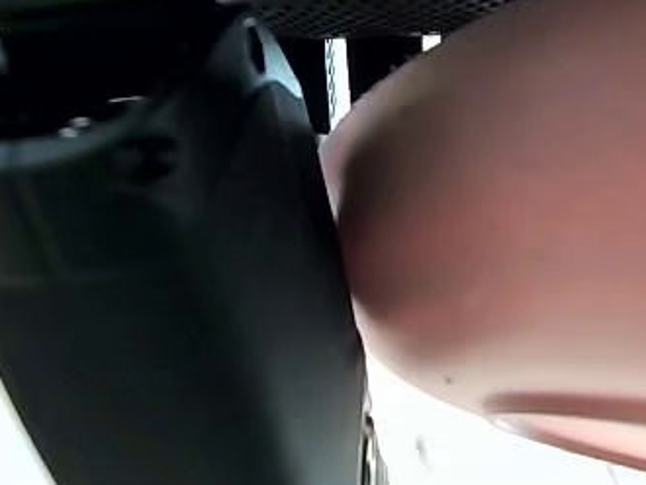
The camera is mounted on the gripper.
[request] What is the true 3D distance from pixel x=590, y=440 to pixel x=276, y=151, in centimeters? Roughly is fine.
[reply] Around 9 cm, point to point.
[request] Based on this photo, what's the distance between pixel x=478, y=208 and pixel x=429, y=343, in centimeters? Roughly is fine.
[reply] Looks like 2 cm.
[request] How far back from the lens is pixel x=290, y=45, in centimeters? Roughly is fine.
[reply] The depth is 9 cm.
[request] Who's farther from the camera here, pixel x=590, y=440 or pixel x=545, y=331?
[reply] Pixel x=590, y=440, by depth.
